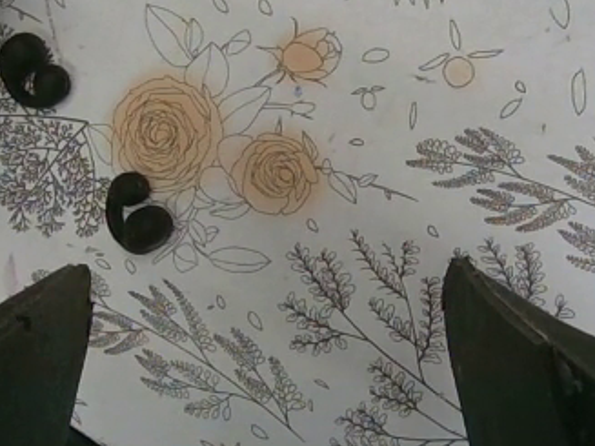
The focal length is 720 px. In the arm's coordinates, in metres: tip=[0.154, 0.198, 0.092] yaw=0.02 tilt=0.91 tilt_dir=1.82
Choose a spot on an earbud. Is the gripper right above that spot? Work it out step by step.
Earbud: pixel (141, 232)
Spot straight below the gripper: (341, 252)
Offset right in the picture ≈ -0.064 m
Offset up in the picture ≈ 0.006 m
Picture right, in the arm's axes = (cos(yaw), sin(yaw)) = (cos(0.02), sin(0.02)) = (1.000, 0.020)
Picture up, in the arm's axes = (-sin(yaw), cos(yaw)) = (-0.020, 1.000)
Move = offset right × picture right + offset up × picture up = -0.064 × (1.000, 0.020) + 0.006 × (-0.020, 1.000) = (-0.064, 0.005) m
Target = tip + move = (0.154, 0.198) + (-0.064, 0.005) = (0.090, 0.203) m
Distance to move = √((-0.064)² + 0.005²) = 0.064 m
Lined up (within 0.02 m)? 0.064 ≥ 0.02, so no
